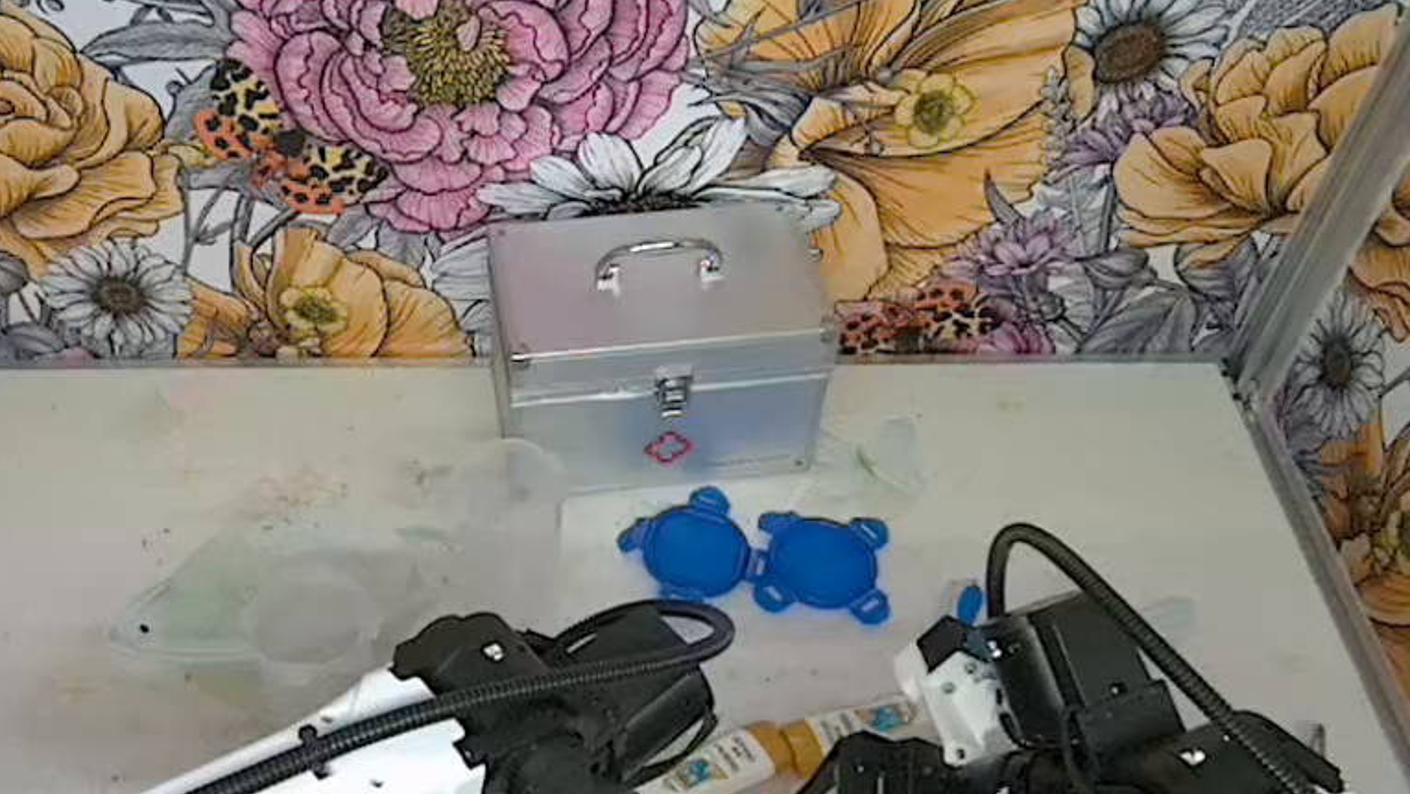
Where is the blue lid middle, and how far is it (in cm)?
(814, 560), 110.2 cm
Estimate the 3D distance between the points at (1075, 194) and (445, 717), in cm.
83.1
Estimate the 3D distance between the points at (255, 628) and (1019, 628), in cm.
47.7
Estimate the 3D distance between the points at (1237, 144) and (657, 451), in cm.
51.5
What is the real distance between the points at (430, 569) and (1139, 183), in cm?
65.0
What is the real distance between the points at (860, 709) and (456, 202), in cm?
51.2
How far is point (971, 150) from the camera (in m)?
1.107
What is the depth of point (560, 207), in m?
1.147
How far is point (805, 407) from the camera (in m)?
1.098
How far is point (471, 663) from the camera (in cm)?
57.3
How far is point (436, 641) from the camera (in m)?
0.579
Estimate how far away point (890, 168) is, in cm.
111.9
